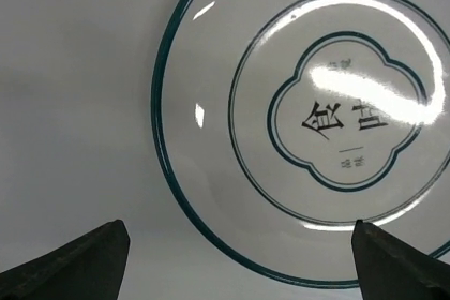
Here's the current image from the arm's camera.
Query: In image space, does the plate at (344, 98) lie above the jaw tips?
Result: Yes.
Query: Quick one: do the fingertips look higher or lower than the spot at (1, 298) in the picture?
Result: The fingertips are higher in the picture.
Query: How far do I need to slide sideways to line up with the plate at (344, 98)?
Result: I'd say 5.1 cm to the right.
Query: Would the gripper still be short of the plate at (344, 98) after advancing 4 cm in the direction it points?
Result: Yes.
